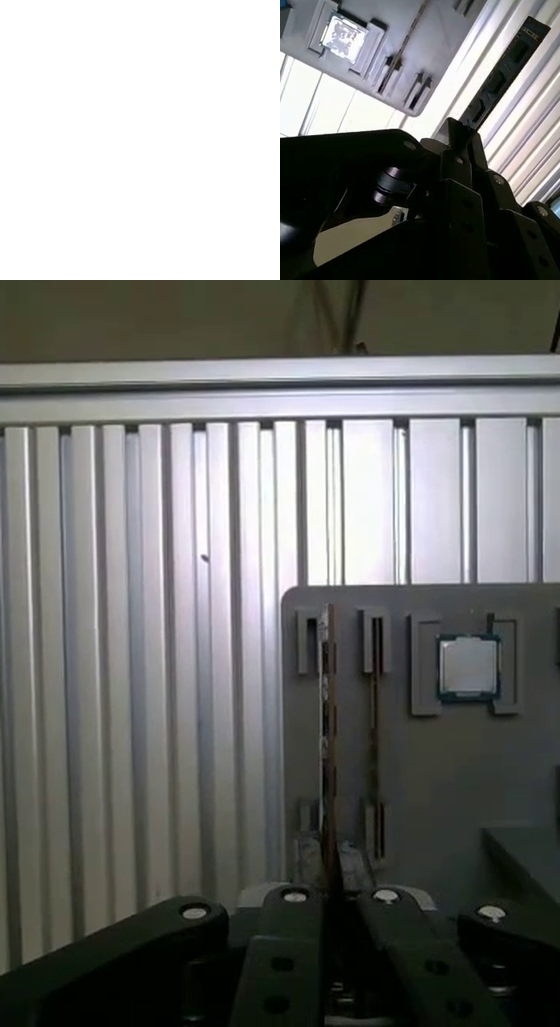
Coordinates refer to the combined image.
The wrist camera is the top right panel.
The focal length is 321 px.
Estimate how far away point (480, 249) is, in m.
0.08
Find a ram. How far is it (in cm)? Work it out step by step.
Location: (502, 70)
Opposite edges: (469, 126), (539, 21)
Apparent size = √((539 − 469)² + (126 − 21)²) = 126 px
Actual size ≈ 5.4 cm
Distance from the camera = focal length × actual size ÷ apparent size = 321 × 5.4 ÷ 126 = 13.8 cm
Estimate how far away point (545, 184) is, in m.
0.42
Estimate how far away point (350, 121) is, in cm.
37.3
